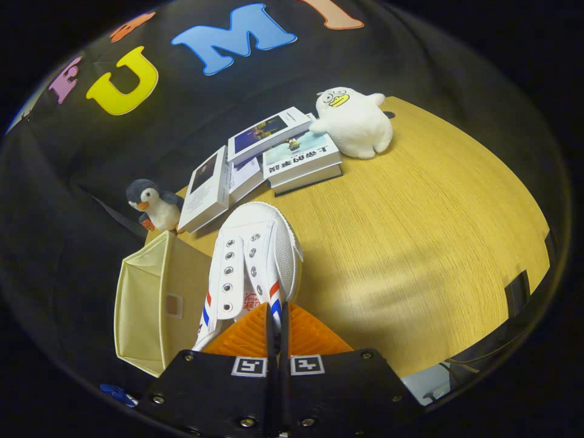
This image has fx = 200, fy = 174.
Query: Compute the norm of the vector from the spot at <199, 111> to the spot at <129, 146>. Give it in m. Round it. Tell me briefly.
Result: Just about 0.33 m.
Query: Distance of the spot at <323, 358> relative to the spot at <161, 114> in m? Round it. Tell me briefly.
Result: About 0.76 m apart.
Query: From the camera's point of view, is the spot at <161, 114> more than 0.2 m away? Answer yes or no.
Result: Yes
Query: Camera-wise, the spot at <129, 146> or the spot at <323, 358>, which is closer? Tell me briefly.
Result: the spot at <323, 358>
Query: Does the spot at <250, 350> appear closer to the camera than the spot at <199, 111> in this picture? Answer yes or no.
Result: Yes
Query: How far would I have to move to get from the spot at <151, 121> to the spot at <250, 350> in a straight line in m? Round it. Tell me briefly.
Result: About 0.75 m apart.
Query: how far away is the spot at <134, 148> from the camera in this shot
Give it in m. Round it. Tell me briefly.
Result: Estimated at 0.52 m.
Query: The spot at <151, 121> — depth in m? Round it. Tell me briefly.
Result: 0.47 m or so.
